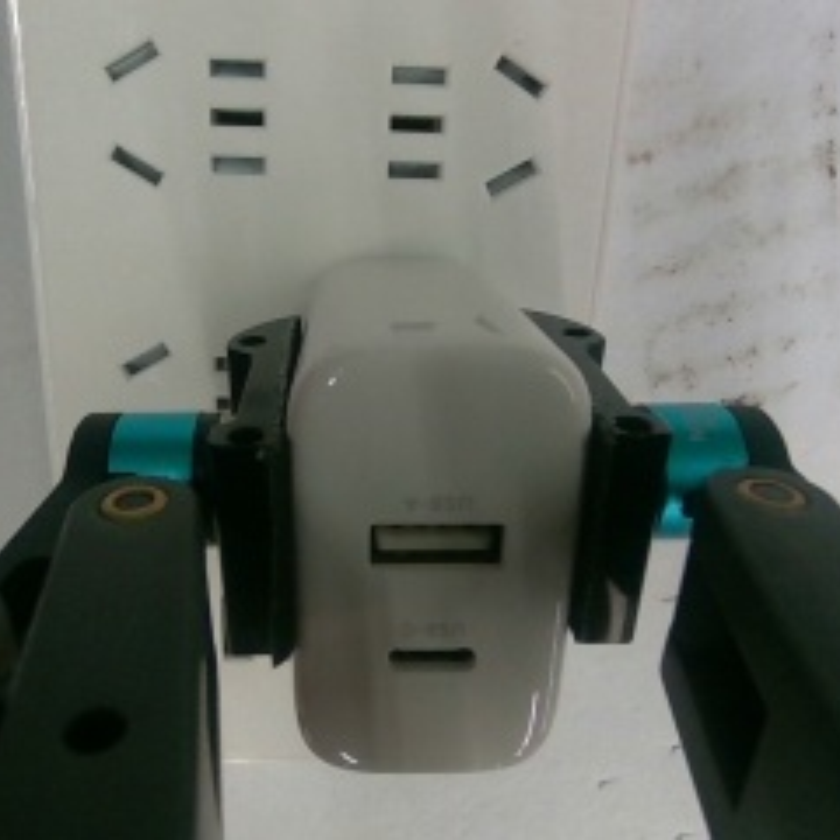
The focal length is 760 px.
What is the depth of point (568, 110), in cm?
10.8
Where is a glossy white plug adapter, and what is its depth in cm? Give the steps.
Pixel: (435, 393)
Edges: (295, 516), (575, 516)
Apparent span = 575 - 295 = 280 px
Physical span ≈ 3.1 cm
Depth = focal length × physical span / apparent span = 760 × 3.1 / 280 = 8.4 cm
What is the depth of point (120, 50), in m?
0.10
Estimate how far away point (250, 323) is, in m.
0.12
